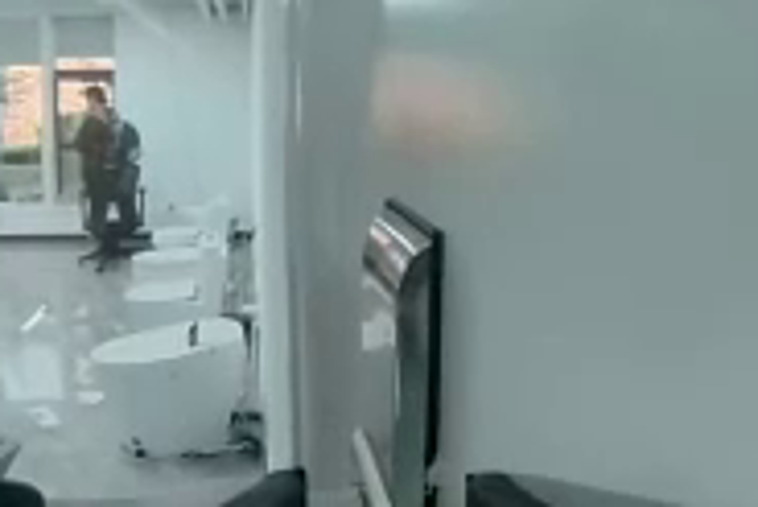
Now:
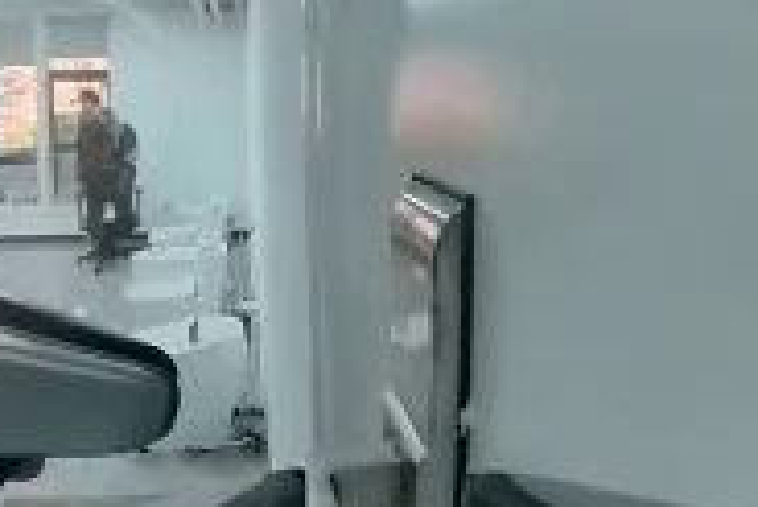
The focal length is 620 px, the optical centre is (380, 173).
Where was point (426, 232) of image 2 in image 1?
[395, 263]
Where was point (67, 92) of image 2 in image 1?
[72, 91]
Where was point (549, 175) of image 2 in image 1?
[521, 205]
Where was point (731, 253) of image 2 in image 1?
[720, 322]
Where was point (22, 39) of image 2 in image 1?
[28, 37]
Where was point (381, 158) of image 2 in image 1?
[358, 167]
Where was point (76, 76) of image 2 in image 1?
[81, 75]
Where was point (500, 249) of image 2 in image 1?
[472, 281]
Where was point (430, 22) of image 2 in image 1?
[408, 25]
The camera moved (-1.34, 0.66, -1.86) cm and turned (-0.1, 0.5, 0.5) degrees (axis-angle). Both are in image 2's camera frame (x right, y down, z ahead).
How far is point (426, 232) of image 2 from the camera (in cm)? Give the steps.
Match in image 1: (395, 263)
Lens distortion: small
With the camera's turn undone = (395, 263) rotated by (0.1, -0.5, -0.5) degrees = (390, 262)
Shift in x = 390 - 426 = -36 px
Pixels from centre = 390 - 380 = 10 px
Depth = (focal length * move right - pixels from centre * move ahead) / shift = (620 * (-1.34) - 10 * (-1.86)) / (-36) = (-830.8 - (-18.6)) / (-36) = -812.2 / (-36) = 22.6 cm
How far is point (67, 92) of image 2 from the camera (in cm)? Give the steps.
Match in image 1: (72, 91)
Lens distortion: too large to triangulate
Depth by eye: about 421.1 cm
